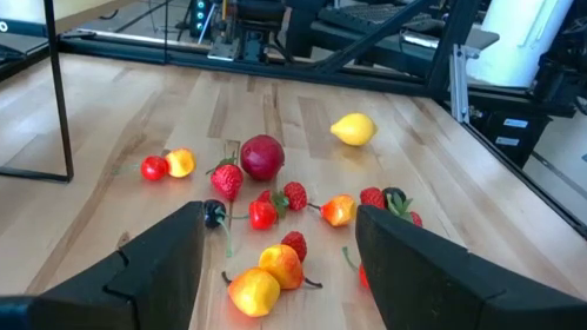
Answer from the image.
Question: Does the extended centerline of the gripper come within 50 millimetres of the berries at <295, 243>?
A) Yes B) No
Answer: B

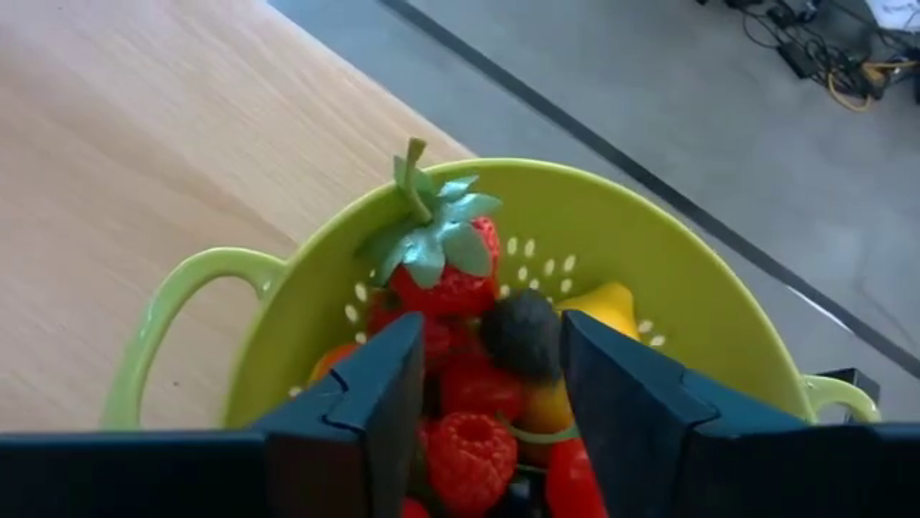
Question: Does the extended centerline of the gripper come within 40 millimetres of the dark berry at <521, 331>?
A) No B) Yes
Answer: B

